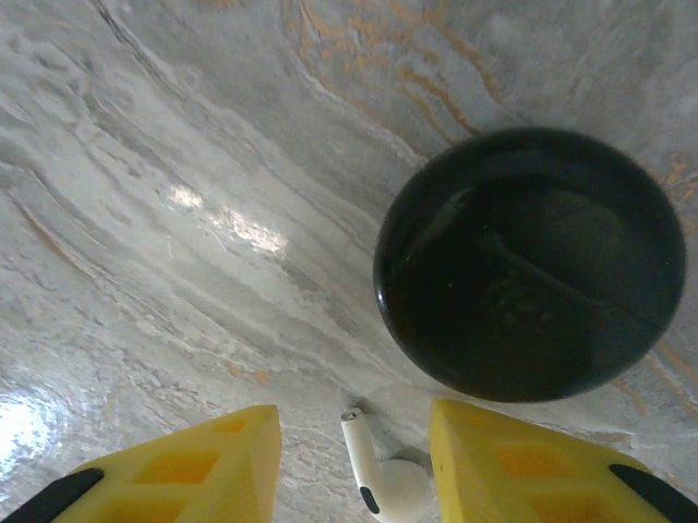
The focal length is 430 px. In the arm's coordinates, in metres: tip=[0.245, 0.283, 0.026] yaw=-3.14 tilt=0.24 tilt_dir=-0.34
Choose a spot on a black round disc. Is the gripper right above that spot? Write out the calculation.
Black round disc: pixel (529, 271)
Where the gripper would land: (366, 387)
Error right in the image ~ 0.029 m
Error up in the image ~ 0.041 m
Image right, in the arm's axes = (cos(yaw), sin(yaw)) = (cos(-3.14), sin(-3.14)) = (-1.000, -0.002)
Image up, in the arm's axes = (-sin(yaw), cos(yaw)) = (0.002, -1.000)
Move = error right * image right + error up * image up = 0.029 * (-1.000, -0.002) + 0.041 * (0.002, -1.000) = (-0.029, -0.041) m
New position = tip + move = (0.245, 0.283) + (-0.029, -0.041) = (0.216, 0.242) m
Distance to move = sqrt((-0.029)**2 + (-0.041)**2) = 0.050 m
Lined up (within 0.02 m)? 0.050 >= 0.02, so no
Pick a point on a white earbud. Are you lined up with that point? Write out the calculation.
White earbud: pixel (394, 487)
Where the gripper would land: (366, 387)
Error right in the image ~ 0.008 m
Error up in the image ~ -0.023 m
Image right, in the arm's axes = (cos(yaw), sin(yaw)) = (cos(-3.14), sin(-3.14)) = (-1.000, -0.002)
Image up, in the arm's axes = (-sin(yaw), cos(yaw)) = (0.002, -1.000)
Move = error right * image right + error up * image up = 0.008 * (-1.000, -0.002) + (-0.023) * (0.002, -1.000) = (-0.008, 0.023) m
New position = tip + move = (0.245, 0.283) + (-0.008, 0.023) = (0.237, 0.306) m
Distance to move = sqrt((-0.008)**2 + 0.023**2) = 0.024 m
Lined up (within 0.02 m)? 0.024 >= 0.02, so no
